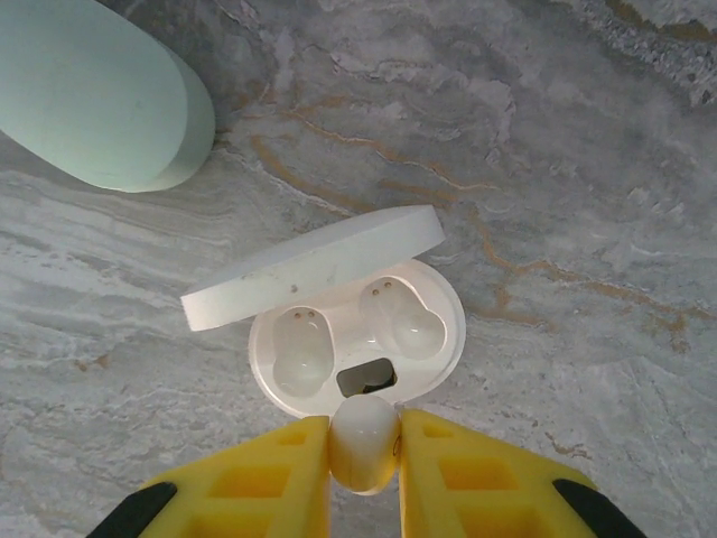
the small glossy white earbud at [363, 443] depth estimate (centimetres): 8.3
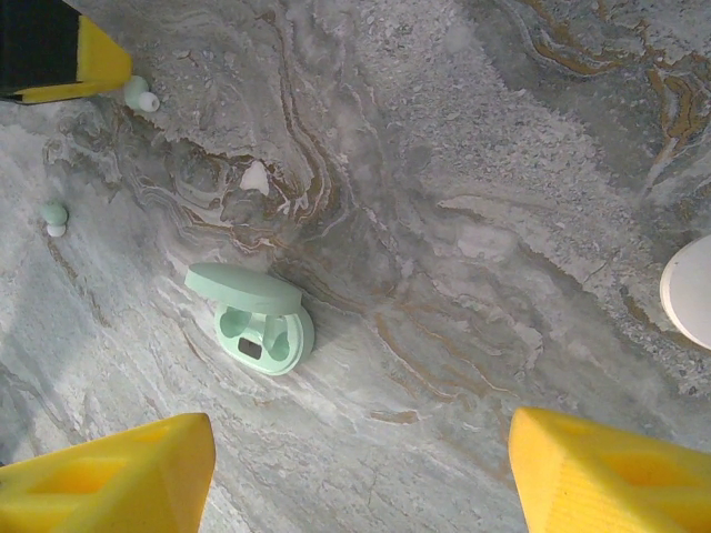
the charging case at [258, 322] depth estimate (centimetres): 22.4
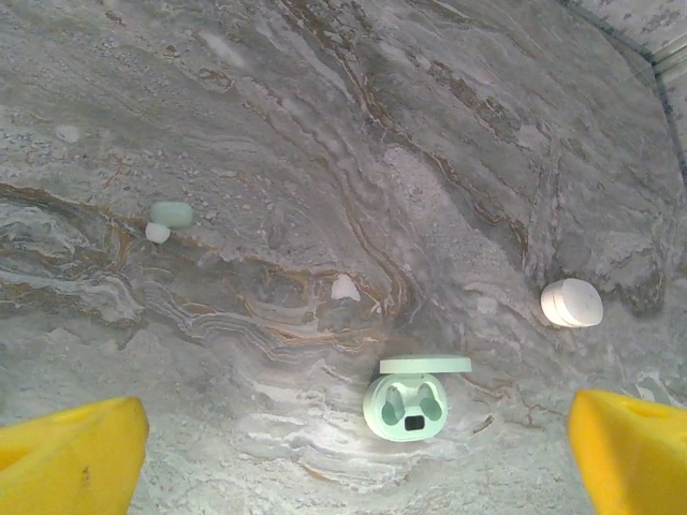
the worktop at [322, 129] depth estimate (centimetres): 30.5
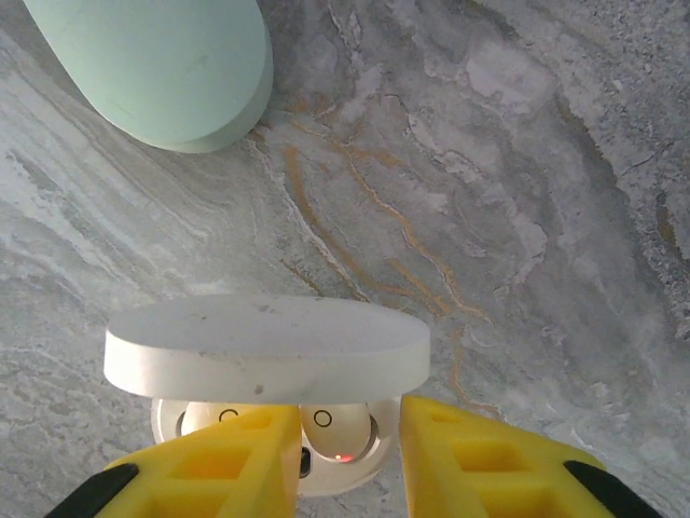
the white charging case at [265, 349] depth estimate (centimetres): 6.2
